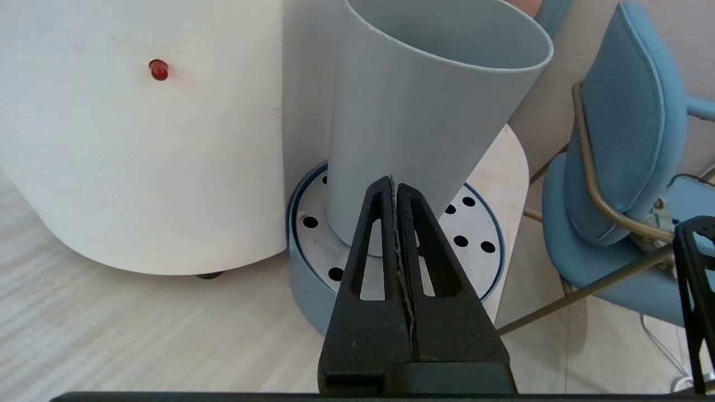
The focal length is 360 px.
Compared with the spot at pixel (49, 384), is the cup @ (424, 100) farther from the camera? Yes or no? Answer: No.
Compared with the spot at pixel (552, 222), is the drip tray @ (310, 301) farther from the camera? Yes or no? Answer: No.
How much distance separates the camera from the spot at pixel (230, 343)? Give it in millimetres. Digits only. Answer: 194
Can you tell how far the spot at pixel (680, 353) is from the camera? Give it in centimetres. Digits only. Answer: 104.4
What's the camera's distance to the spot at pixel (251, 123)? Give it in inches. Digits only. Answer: 5.7
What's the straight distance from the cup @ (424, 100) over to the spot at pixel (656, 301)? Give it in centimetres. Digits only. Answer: 83.5
